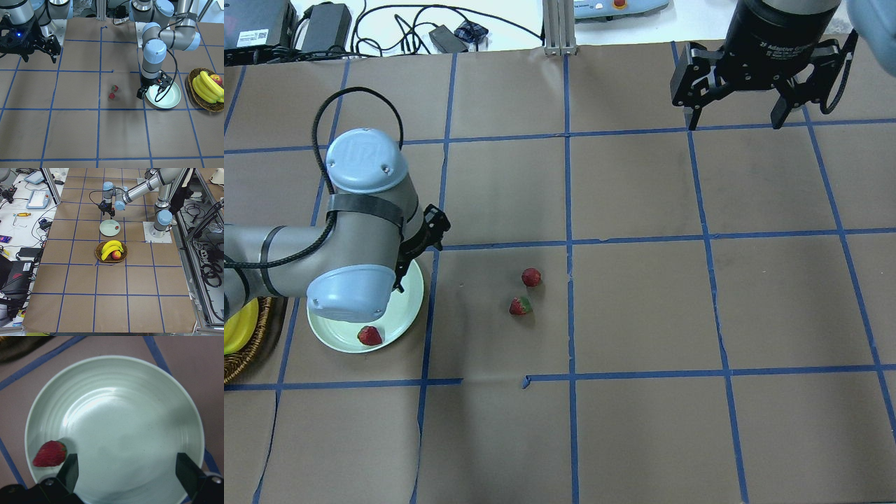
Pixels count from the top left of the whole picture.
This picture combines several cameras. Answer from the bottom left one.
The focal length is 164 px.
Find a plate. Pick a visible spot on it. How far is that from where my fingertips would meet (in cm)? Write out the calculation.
Where the fingertips would meet: pixel (126, 459), depth: about 15.9 cm
Plate: pixel (115, 388), depth: about 19.0 cm
Ahead = object depth - fingertip depth = 19.0 - 15.9 = 3.1 cm
Right of the fingertips: about -1.0 cm
Down from the fingertips: about -7.4 cm
Distance = sqrt(ahead^2 + right^2 + down^2) = sqrt(3.1^2 + (-1.0)^2 + (-7.4)^2) = 8.1 cm
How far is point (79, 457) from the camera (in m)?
0.206
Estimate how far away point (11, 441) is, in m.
0.225
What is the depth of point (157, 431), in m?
0.190
